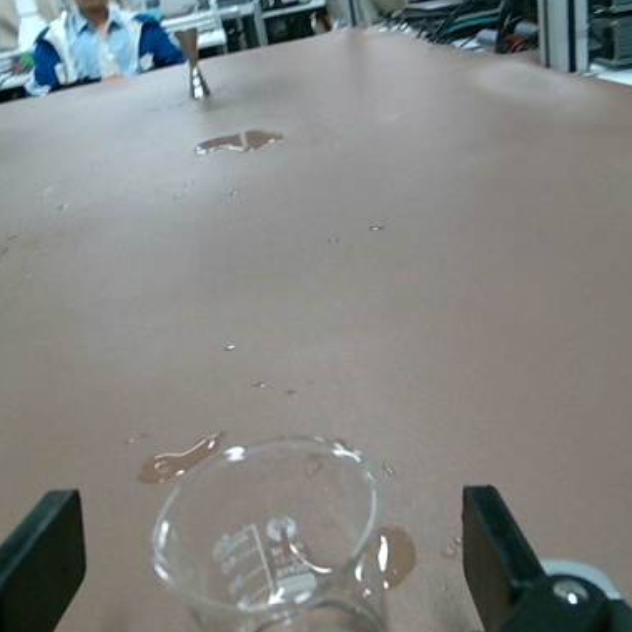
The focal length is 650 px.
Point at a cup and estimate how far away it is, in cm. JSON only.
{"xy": [265, 531], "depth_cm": 21.4}
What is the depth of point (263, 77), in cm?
122.7
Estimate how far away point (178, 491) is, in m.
0.239
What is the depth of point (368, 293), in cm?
35.3
